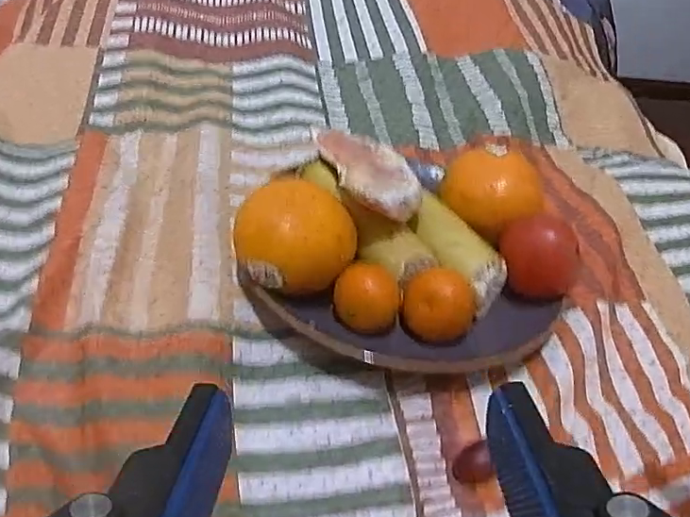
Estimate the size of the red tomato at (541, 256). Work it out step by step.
True span ≈ 4.8 cm
Edges: (531, 216), (552, 298)
Apparent span = √((552 − 531)² + (298 − 216)²) = 85 px
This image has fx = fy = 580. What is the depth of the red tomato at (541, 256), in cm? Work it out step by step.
Depth = focal length × true span ÷ apparent span = 580 × 4.8 ÷ 85 = 32.8 cm
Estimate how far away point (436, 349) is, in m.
0.289
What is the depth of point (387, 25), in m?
0.556
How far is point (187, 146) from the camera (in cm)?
40.1
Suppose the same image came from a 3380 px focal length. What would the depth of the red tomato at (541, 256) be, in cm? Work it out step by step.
Depth = focal length × true span ÷ apparent span = 3380 × 4.8 ÷ 85 = 190.9 cm
